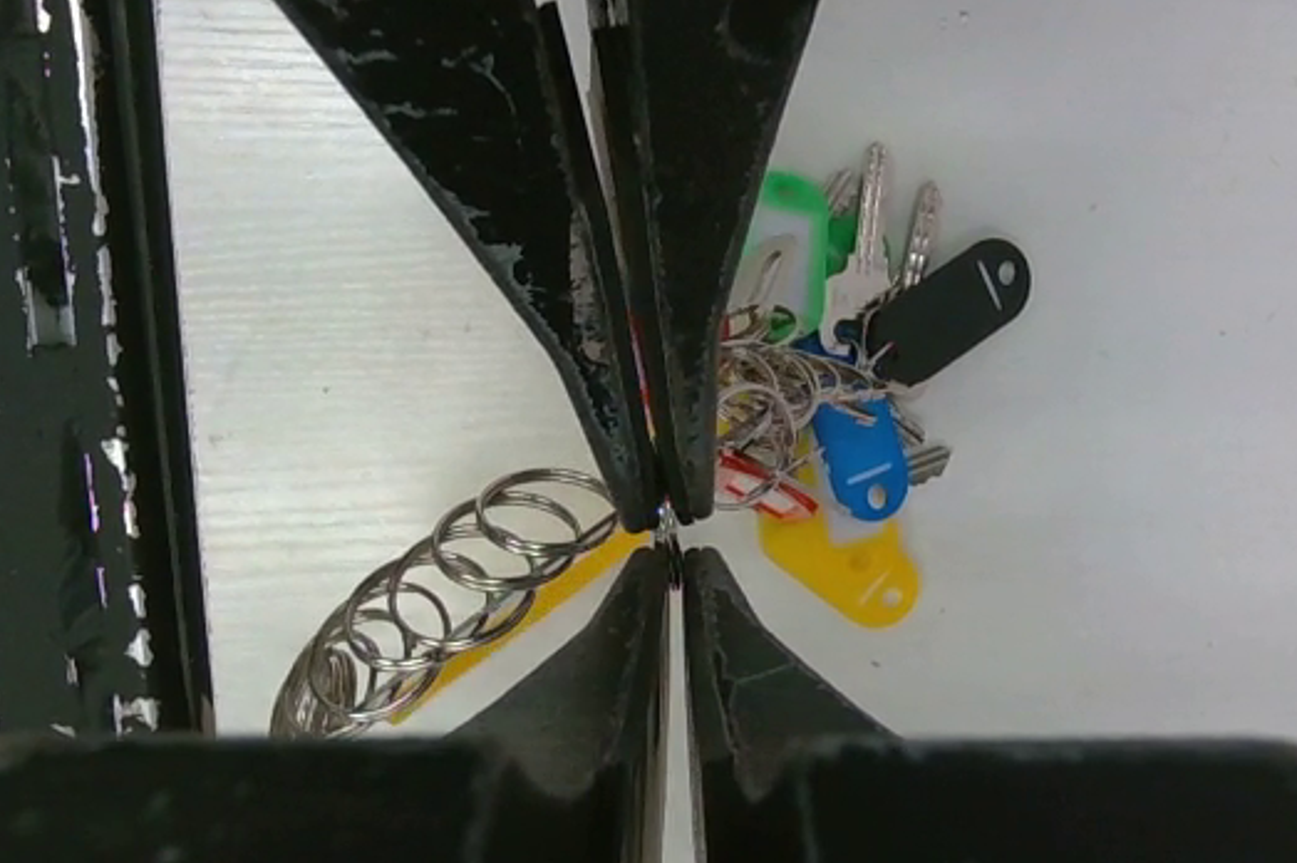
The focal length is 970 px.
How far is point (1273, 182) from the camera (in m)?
0.248
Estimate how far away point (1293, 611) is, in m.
0.267
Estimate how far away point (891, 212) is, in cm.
24.2
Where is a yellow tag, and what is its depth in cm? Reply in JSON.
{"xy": [869, 579], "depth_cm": 25.3}
